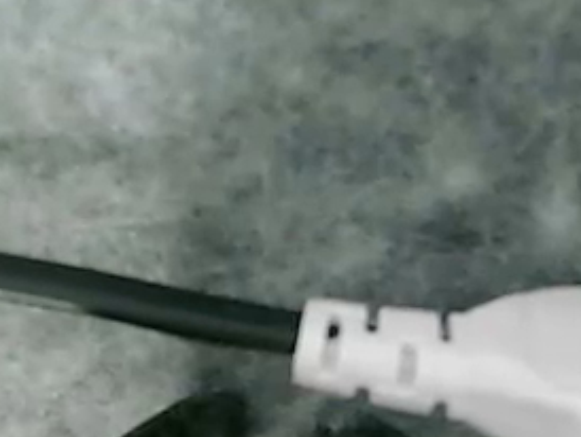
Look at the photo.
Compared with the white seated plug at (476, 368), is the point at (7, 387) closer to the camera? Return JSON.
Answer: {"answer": false}
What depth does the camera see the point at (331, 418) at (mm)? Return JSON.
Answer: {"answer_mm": 116}
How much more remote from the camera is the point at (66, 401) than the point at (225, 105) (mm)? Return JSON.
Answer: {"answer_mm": 23}
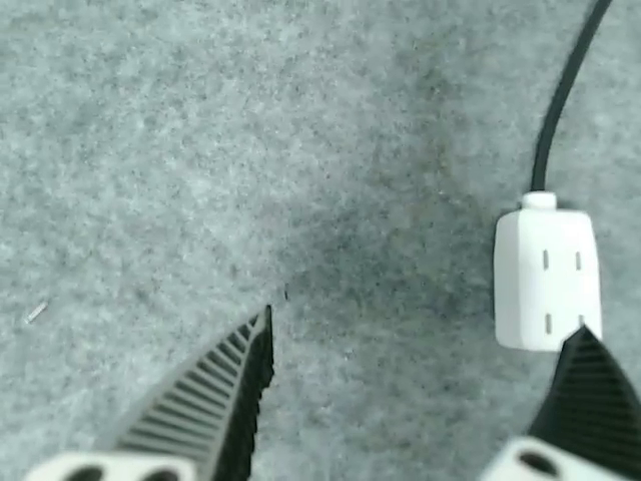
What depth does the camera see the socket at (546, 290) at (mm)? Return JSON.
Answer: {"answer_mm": 154}
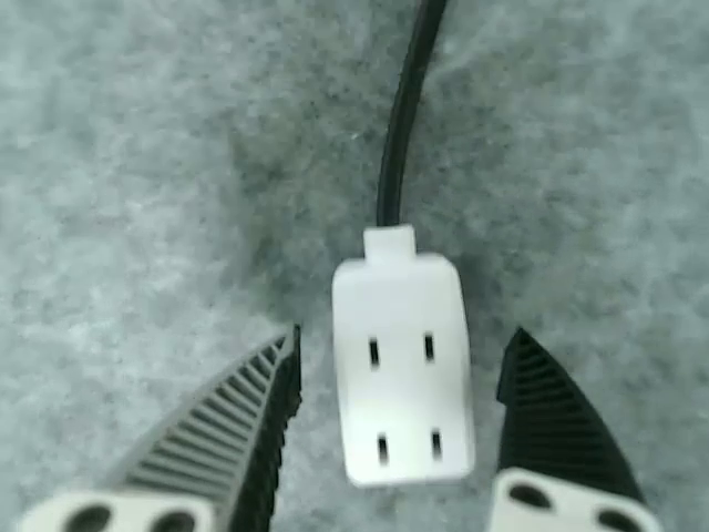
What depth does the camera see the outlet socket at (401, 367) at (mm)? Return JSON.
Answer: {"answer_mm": 107}
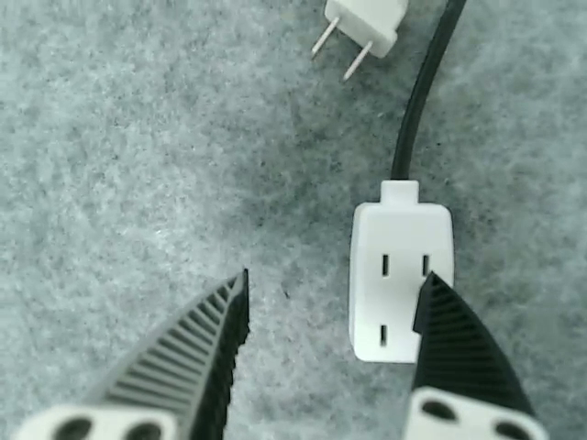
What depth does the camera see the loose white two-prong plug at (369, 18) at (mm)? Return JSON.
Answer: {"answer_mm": 122}
